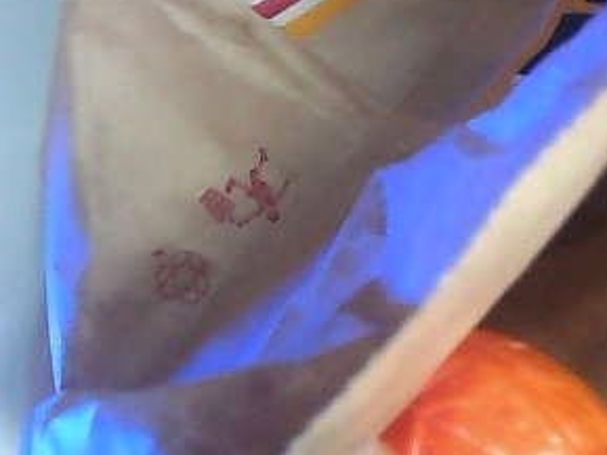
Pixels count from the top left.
The depth of point (34,183) is 12 inches.
Along the camera's viewing axis, point (22,420) is 12 inches out.
Seen from the camera, point (19,403) lies at a depth of 12 inches.
The picture puts point (9,143) at a depth of 12 inches.
